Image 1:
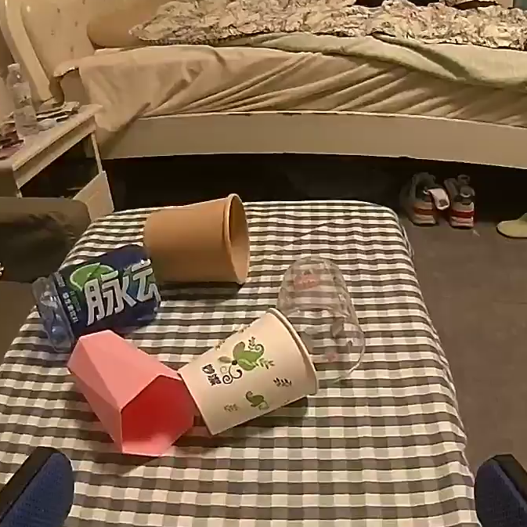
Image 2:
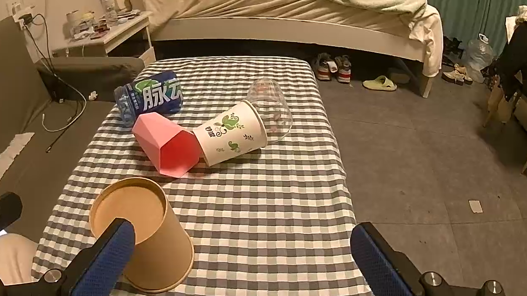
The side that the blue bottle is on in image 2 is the left.
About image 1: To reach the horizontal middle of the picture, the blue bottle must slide right.
